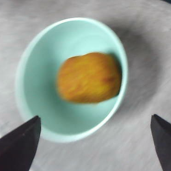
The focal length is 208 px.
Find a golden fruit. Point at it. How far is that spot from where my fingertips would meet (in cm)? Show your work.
Where the fingertips would meet: pixel (97, 121), depth: about 12.3 cm
Golden fruit: pixel (90, 77), depth: about 20.6 cm
Forward = object depth - fingertip depth = 20.6 - 12.3 = 8.3 cm
Right of the fingertips: about -0.7 cm
Down from the fingertips: about -2.4 cm
Straight-line distance = sqrt(forward^2 + right^2 + down^2) = sqrt(8.3^2 + (-0.7)^2 + (-2.4)^2) = 8.7 cm
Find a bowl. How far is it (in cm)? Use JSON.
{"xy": [39, 82], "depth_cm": 23.6}
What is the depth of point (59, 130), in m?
0.21
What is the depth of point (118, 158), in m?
0.23
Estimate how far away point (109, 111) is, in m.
0.24
